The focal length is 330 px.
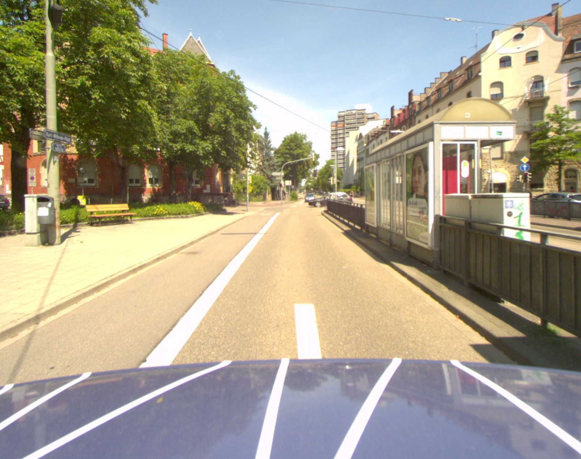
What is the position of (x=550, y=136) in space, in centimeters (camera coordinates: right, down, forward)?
(2597, -934, 3258)

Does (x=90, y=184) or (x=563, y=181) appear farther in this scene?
(x=563, y=181)

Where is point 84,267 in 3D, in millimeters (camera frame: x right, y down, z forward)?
(-4365, 786, 7086)

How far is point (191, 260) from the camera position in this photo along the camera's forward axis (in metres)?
8.40

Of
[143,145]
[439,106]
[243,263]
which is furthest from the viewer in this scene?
[439,106]

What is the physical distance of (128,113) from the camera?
42.9 ft

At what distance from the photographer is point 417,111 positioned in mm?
57941

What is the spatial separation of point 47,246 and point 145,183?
94.3ft

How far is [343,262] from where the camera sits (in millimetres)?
7876

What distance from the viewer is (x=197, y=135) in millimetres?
23868

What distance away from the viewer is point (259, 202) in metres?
41.5

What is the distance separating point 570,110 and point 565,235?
27.1 m

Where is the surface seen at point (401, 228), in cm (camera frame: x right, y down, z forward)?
(254, -4, 765)

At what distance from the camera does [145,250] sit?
928 cm

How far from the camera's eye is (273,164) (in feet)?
183

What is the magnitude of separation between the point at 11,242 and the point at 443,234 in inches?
455

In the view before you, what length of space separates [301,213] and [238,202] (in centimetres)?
1675

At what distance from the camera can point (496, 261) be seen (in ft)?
13.2

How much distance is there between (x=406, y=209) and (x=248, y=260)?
3800 millimetres

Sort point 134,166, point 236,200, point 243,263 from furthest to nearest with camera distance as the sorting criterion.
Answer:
1. point 236,200
2. point 134,166
3. point 243,263

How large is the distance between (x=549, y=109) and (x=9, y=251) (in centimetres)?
4565

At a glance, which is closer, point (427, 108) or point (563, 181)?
point (563, 181)

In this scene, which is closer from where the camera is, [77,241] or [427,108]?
[77,241]
